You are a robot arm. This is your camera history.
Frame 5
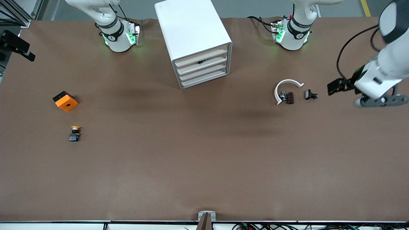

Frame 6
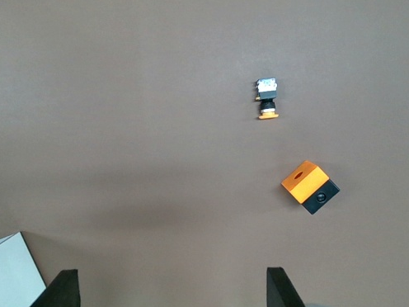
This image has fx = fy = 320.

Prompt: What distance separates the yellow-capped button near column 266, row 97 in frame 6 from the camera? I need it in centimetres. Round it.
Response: ~63 cm

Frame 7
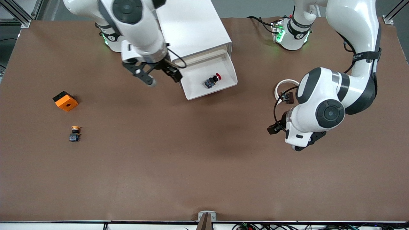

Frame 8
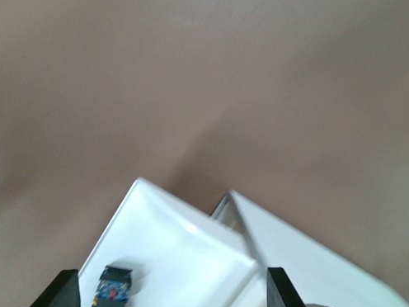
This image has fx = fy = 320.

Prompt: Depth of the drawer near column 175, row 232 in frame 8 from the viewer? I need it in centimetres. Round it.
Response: ~36 cm

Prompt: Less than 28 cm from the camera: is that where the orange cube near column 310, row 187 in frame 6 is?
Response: Nope

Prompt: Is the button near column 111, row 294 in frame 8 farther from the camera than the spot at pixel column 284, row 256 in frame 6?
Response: Nope

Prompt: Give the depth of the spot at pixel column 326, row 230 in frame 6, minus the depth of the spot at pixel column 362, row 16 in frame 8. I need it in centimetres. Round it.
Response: 22 cm

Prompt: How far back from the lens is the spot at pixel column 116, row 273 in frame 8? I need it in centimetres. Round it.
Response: ~36 cm

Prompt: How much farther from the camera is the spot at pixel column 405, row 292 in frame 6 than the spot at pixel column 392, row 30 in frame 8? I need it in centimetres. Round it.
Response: 23 cm

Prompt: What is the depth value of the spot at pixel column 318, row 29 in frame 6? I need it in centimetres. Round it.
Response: ~63 cm

